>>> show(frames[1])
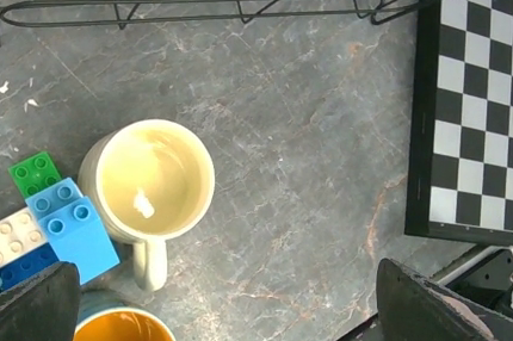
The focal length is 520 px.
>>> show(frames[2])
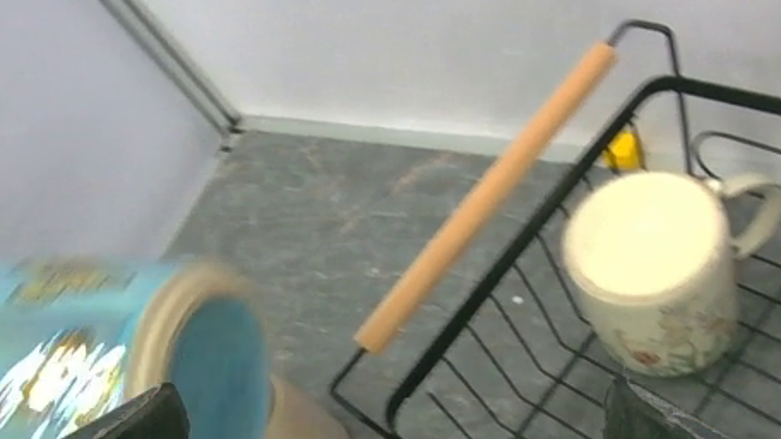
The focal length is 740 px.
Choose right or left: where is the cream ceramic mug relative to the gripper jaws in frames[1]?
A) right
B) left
B
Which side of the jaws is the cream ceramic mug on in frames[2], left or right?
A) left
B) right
B
